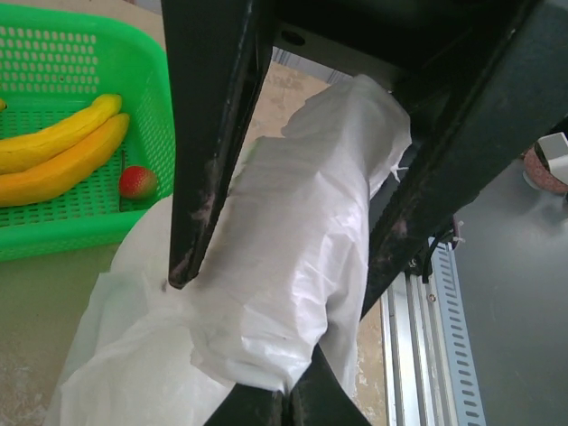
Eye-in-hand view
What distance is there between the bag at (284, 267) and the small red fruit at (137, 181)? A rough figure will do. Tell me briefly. Straight line: 13 inches.
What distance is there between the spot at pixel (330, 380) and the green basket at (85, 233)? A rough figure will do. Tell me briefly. Straight line: 10 inches.
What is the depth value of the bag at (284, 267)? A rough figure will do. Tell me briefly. It's roughly 3 inches from the lens.
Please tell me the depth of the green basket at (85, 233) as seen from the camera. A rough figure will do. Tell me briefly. About 10 inches from the camera.
